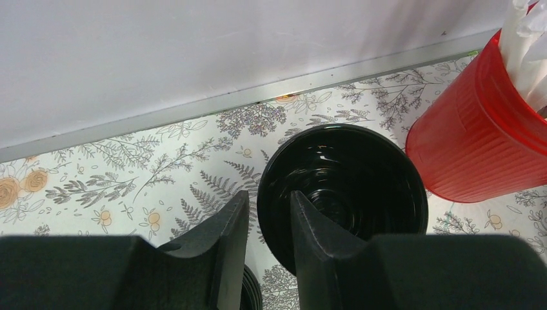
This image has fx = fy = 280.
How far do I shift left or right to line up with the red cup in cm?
For the red cup: 13.9 cm right.
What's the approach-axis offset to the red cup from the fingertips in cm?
Something like 4.8 cm.
